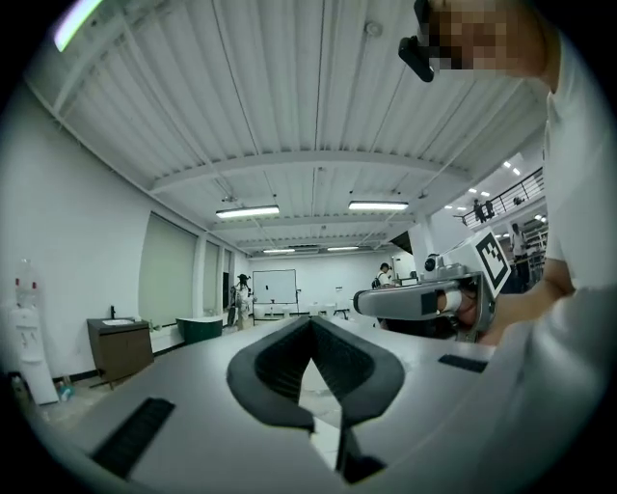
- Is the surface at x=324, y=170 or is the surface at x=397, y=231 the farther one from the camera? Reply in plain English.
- My answer is the surface at x=397, y=231.
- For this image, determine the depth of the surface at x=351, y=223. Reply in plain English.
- I'd estimate 3.63 metres.
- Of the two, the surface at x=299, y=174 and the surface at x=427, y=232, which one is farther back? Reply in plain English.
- I think the surface at x=427, y=232.
